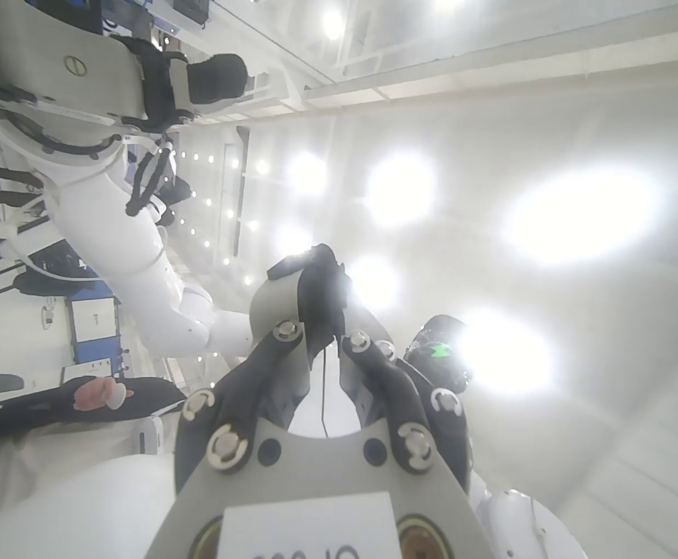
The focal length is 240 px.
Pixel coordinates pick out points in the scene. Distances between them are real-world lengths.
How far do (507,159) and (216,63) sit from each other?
4.850m

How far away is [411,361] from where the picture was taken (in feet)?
1.991

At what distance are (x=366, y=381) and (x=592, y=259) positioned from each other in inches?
193.93

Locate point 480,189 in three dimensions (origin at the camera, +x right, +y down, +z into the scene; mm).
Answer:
(2263, -1455, 4042)

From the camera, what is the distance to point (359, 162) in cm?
492.5

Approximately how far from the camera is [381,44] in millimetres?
4367

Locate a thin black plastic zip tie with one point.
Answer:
(323, 397)

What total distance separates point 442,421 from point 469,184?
4.820m

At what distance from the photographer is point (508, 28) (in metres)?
3.360

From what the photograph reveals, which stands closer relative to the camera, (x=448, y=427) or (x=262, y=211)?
(x=448, y=427)

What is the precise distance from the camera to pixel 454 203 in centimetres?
423.3

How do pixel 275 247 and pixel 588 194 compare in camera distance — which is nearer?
pixel 588 194

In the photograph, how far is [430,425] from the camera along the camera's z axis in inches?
2.75

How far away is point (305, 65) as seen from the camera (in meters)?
5.108

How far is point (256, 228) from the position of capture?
616.6cm

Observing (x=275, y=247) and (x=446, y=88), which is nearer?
(x=446, y=88)

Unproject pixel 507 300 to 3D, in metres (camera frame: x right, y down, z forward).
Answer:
(2.723, 0.340, 4.116)

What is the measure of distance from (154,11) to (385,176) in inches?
187.20
